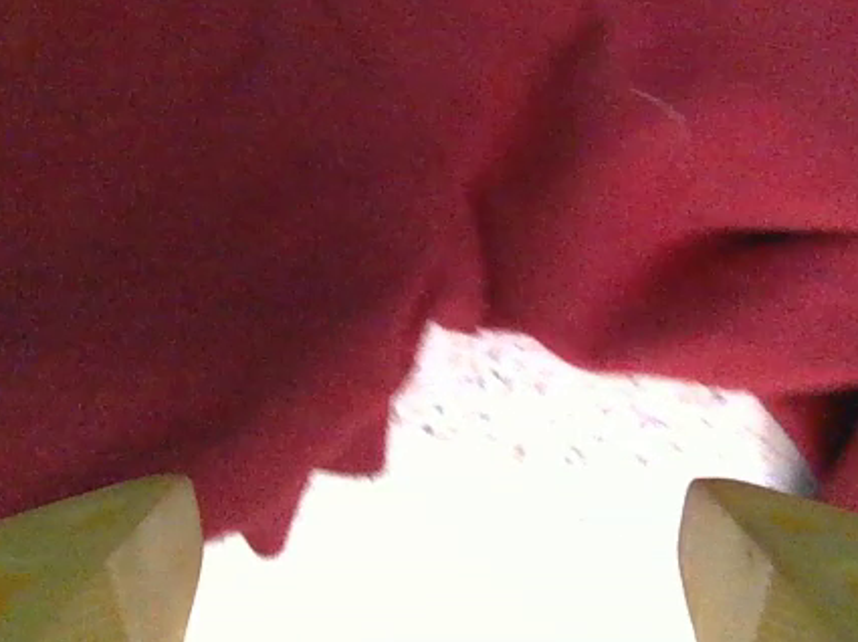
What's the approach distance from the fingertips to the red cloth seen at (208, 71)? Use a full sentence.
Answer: The approach depth from the fingertips to the red cloth seen at (208, 71) is about 6.2 cm.
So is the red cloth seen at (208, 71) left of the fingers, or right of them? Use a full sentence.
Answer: The red cloth seen at (208, 71) is positioned to the gripper's left.
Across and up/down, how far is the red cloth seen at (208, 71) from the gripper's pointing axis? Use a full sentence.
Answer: Aligning the claw with the red cloth seen at (208, 71) in the tool frame takes 3.9 cm left and 3.7 cm up.
